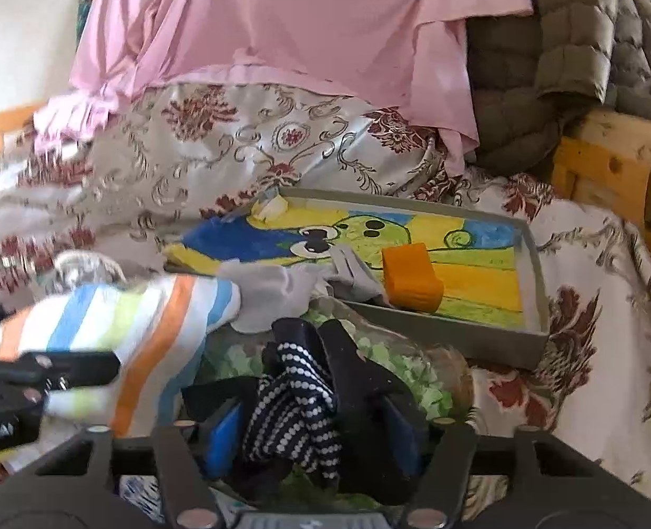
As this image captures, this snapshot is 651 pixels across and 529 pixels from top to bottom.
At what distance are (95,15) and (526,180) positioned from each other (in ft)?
4.085

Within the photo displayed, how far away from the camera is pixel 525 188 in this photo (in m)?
0.511

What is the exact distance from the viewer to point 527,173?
0.664 meters

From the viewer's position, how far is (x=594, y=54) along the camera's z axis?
437 mm

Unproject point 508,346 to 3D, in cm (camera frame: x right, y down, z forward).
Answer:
(13.5, 5.7, 26.0)

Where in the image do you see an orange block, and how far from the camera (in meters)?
[411,278], 0.326 meters

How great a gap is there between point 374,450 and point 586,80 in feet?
2.021

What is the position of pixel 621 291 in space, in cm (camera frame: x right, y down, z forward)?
(23.1, 1.3, 23.9)

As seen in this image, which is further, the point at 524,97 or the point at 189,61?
the point at 189,61

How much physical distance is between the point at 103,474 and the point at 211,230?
39.2 centimetres

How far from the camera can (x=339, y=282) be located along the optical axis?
29.4 cm

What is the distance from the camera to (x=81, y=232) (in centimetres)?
43.5

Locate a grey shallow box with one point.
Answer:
(532, 283)

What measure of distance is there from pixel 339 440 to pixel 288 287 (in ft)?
0.399

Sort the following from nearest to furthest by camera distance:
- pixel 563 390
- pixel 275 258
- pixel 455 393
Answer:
pixel 455 393 < pixel 563 390 < pixel 275 258

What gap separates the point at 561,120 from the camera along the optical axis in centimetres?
57.5

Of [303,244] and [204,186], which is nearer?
[303,244]

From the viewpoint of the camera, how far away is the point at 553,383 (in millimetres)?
256

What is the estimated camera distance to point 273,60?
0.880m
